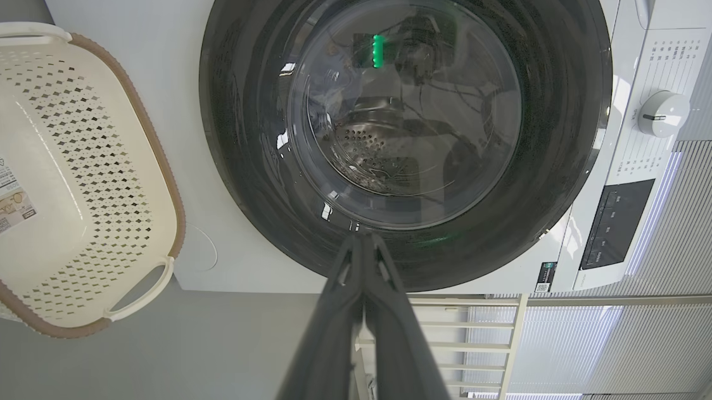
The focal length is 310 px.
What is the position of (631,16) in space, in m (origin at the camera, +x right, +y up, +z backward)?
(0.268, 0.179, -0.272)

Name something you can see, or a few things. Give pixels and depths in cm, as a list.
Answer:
- white knob (663, 112): 29.9 cm

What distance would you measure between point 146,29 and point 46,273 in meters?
0.315

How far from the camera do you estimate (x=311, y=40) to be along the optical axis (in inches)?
13.66

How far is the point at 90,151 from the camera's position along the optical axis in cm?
40.3

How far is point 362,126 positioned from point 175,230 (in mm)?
289

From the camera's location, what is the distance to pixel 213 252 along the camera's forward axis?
0.519 m

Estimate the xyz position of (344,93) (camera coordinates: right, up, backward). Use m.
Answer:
(-0.015, 0.133, -0.384)

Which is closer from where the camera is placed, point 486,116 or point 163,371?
point 486,116

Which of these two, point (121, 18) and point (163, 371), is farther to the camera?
point (163, 371)

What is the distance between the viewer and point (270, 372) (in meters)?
0.956

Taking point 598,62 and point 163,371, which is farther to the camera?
point 163,371

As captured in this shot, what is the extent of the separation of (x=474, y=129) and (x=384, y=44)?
0.482ft

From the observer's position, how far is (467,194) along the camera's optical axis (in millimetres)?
393

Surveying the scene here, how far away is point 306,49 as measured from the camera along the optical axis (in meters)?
0.354

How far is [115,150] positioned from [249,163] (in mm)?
181

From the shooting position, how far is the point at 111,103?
1.212ft

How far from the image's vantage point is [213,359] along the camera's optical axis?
695mm
